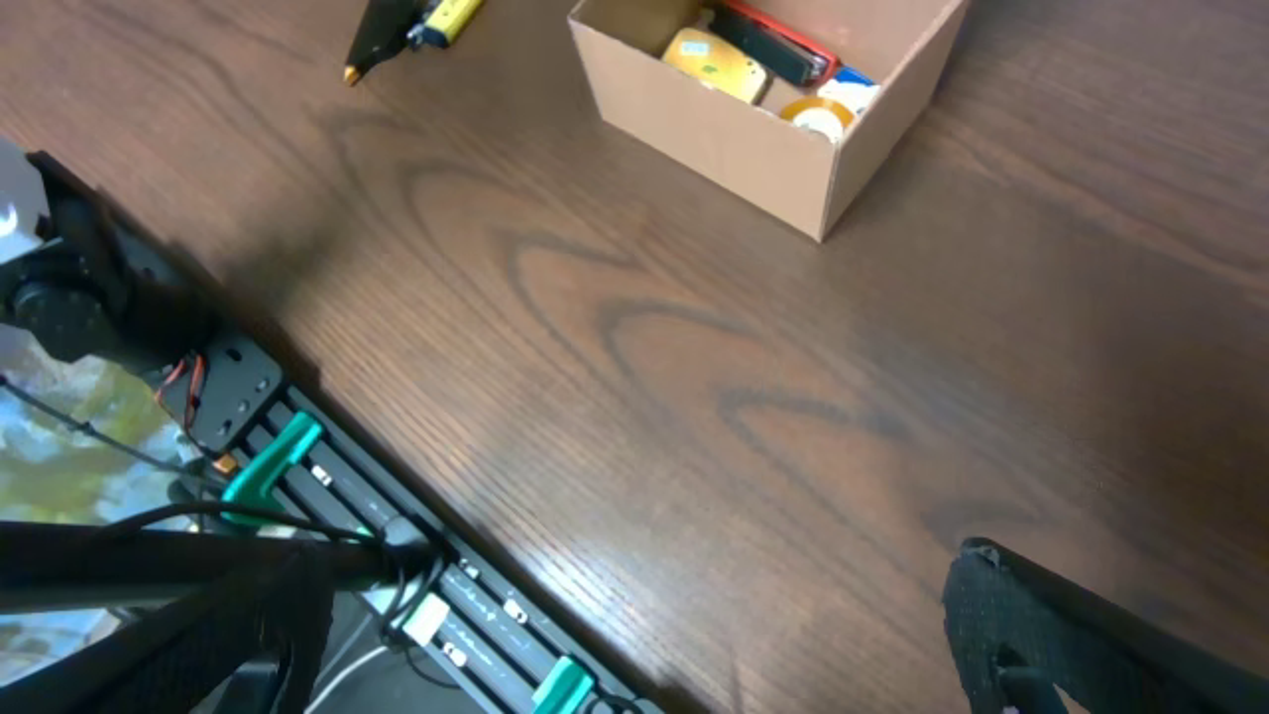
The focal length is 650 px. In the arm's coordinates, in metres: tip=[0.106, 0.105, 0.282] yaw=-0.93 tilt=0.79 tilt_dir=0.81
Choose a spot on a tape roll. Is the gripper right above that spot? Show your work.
Tape roll: pixel (821, 112)
Where the gripper would land: (717, 589)
Gap right in the image ≈ 0.084 m
Gap up in the image ≈ 0.304 m
Image right, in the arm's axes = (cos(yaw), sin(yaw)) = (cos(-0.93), sin(-0.93)) = (0.598, -0.802)
Image up, in the arm's axes = (-sin(yaw), cos(yaw)) = (0.802, 0.598)
Move = gap right · image right + gap up · image up = 0.084 · (0.598, -0.802) + 0.304 · (0.802, 0.598) = (0.294, 0.114) m
New position = tip + move = (0.106, 0.105) + (0.294, 0.114) = (0.400, 0.219) m
Distance to move = √(0.294² + 0.114²) = 0.315 m
Lined up (within 0.02 m)? 0.315 ≥ 0.02, so no
